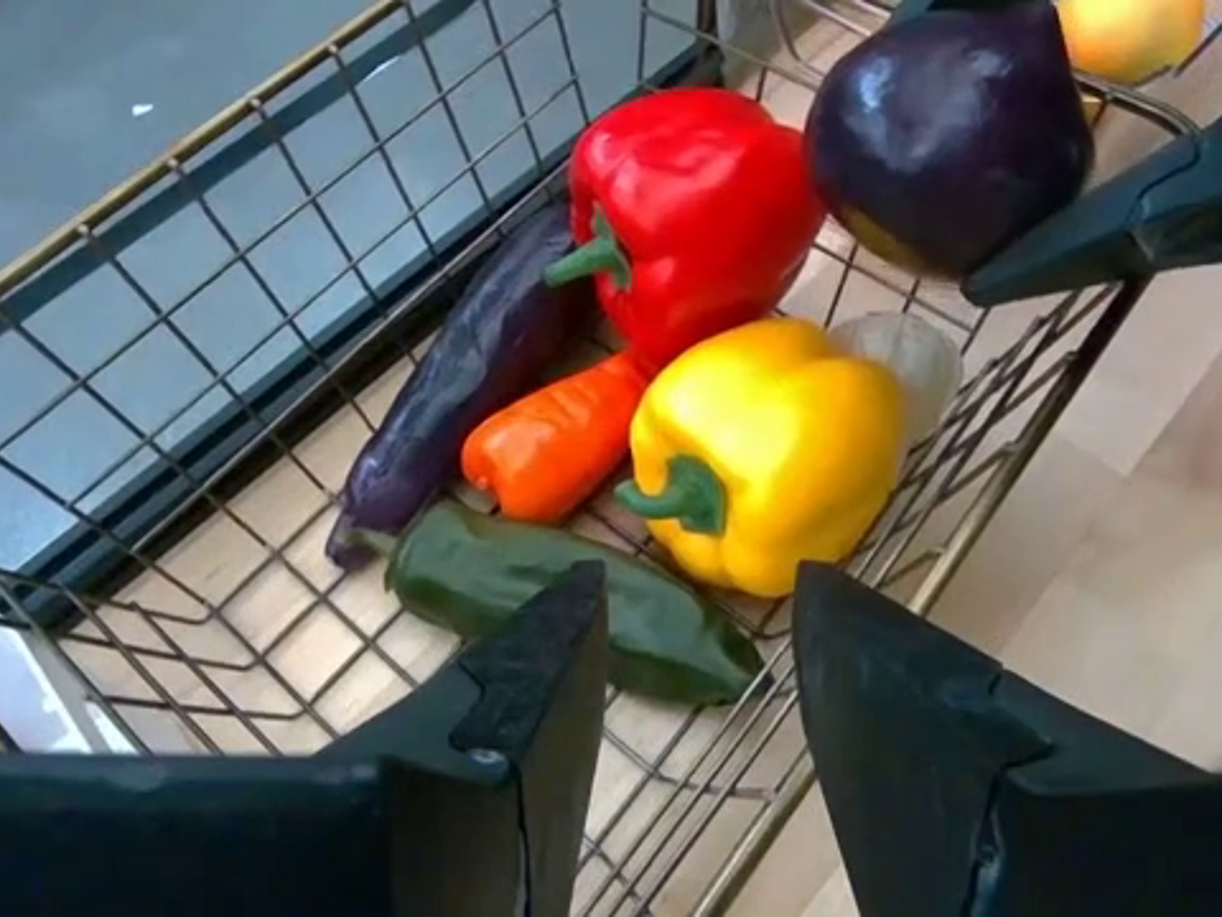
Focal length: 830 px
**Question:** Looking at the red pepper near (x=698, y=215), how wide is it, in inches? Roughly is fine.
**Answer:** 3 inches

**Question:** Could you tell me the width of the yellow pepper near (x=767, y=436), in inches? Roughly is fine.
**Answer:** 3 inches

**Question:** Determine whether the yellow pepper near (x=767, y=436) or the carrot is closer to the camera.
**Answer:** the yellow pepper

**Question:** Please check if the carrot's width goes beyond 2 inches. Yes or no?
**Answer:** no

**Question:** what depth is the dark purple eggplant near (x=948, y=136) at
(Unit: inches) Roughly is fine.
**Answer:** 7 inches

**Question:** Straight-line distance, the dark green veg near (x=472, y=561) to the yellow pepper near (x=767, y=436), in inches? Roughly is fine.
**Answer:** 4 inches

